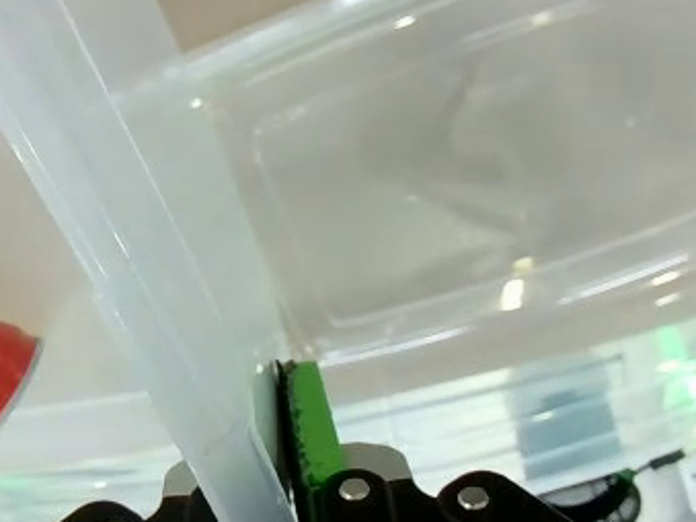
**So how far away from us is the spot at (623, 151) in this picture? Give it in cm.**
33.5 centimetres, roughly.

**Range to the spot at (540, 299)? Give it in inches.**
Close to 14.6 inches.

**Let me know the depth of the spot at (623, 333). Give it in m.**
The camera is 0.377 metres from the spot at (623, 333).

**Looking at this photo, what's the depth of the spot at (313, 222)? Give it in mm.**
356 millimetres or so.

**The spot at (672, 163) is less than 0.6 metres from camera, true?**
yes

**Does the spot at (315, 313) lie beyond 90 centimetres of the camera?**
no

